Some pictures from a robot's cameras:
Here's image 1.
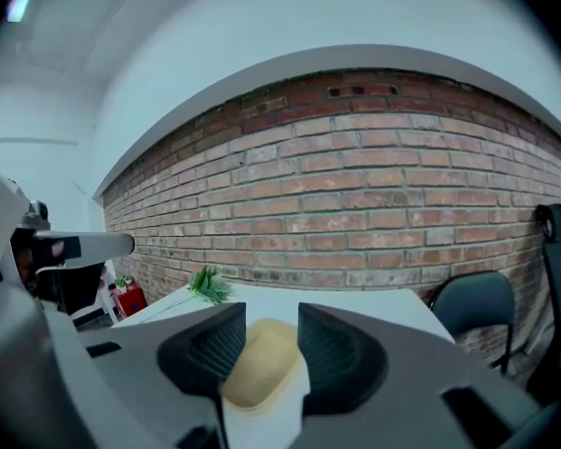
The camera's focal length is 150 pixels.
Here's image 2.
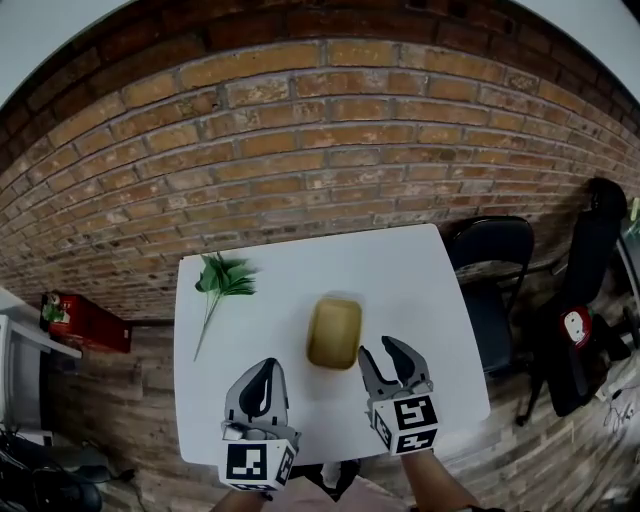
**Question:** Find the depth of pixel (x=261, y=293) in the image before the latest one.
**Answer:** It's 449 mm away.

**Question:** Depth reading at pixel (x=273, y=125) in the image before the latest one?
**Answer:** Somewhere near 432 mm.

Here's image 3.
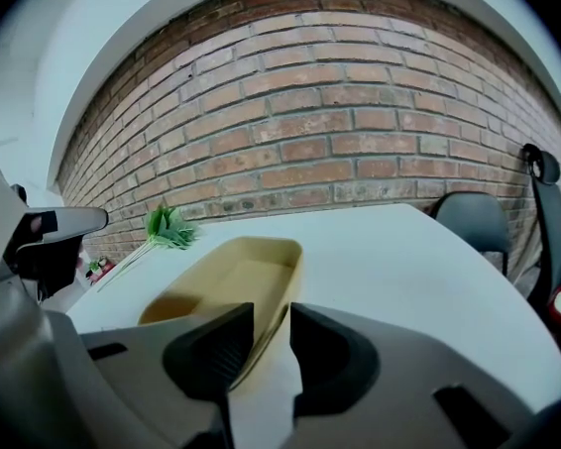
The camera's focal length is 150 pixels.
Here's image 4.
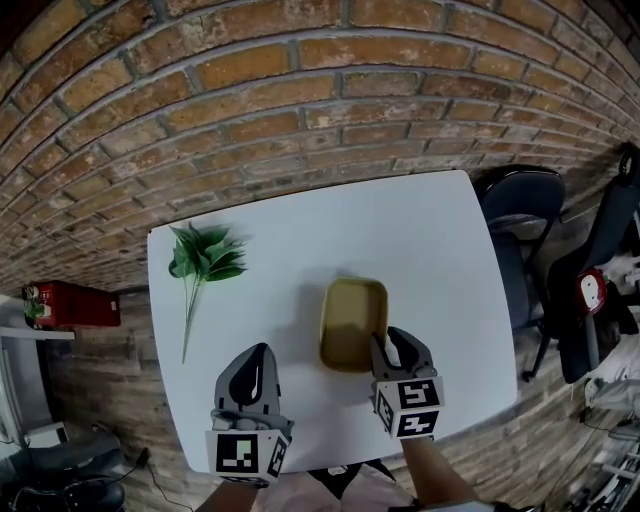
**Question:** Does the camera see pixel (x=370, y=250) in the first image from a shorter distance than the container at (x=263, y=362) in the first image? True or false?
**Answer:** False.

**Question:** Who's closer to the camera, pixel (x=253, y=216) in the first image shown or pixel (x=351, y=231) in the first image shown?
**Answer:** It looks like pixel (x=351, y=231) in the first image shown is nearer.

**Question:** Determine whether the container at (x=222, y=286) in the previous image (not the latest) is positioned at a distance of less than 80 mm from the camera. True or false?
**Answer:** False.

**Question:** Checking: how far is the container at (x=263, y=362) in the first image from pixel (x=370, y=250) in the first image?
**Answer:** 379 mm

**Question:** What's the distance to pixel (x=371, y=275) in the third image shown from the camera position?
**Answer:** It's about 168 mm away.

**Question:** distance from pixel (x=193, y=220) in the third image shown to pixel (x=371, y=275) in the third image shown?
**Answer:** It comes to 498 mm.

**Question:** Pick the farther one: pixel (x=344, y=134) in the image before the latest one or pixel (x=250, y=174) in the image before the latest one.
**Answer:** I'd go with pixel (x=250, y=174) in the image before the latest one.

